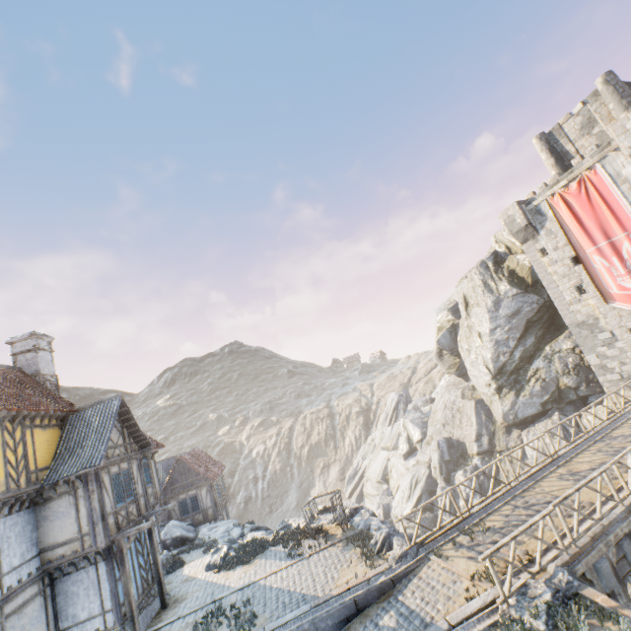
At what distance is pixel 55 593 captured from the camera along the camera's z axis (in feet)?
40.8

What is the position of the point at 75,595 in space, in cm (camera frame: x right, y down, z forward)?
(-948, 1104, 1246)

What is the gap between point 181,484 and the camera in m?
27.3

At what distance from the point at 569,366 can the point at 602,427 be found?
8359 millimetres

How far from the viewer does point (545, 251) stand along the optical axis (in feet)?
73.5

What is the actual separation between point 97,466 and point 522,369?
1157 inches

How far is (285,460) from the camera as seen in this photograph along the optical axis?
2265 inches

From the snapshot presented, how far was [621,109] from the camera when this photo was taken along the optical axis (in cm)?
2059

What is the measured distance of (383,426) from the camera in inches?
1893

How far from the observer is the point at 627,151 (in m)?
17.0

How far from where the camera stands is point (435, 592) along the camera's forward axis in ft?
31.9

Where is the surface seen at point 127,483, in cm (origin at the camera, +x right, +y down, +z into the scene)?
(-908, 813, 1525)

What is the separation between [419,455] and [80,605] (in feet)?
105

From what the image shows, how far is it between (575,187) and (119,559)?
3088 cm

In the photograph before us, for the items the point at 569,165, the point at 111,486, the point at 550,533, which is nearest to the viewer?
the point at 550,533

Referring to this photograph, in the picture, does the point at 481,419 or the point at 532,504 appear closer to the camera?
the point at 532,504

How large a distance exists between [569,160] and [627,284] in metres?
11.6

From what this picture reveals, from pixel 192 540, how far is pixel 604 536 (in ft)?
77.0

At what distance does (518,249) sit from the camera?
2773 cm

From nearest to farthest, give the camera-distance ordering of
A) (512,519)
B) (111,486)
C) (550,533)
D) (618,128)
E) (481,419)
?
(550,533), (512,519), (111,486), (618,128), (481,419)

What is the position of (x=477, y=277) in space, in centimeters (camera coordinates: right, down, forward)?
(1496, -350, 2911)

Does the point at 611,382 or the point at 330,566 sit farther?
the point at 611,382

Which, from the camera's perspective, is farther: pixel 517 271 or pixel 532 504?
pixel 517 271
